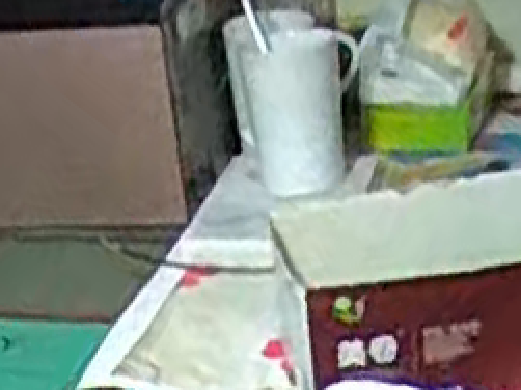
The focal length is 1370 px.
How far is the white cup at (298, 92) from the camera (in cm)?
107.0
